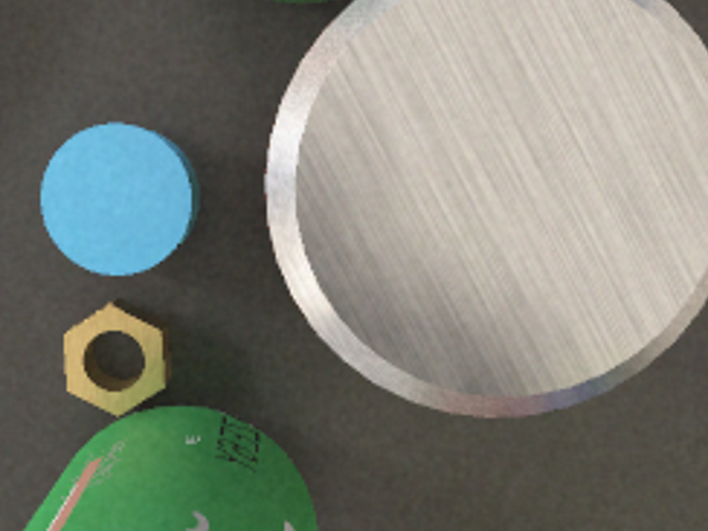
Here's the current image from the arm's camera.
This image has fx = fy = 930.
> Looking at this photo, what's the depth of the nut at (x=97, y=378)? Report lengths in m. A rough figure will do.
Somewhere near 0.24m.
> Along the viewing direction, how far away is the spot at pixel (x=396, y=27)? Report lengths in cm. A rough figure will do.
Its depth is about 13cm.
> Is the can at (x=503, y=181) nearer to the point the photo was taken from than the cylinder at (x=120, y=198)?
yes
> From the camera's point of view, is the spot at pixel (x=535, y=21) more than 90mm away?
yes
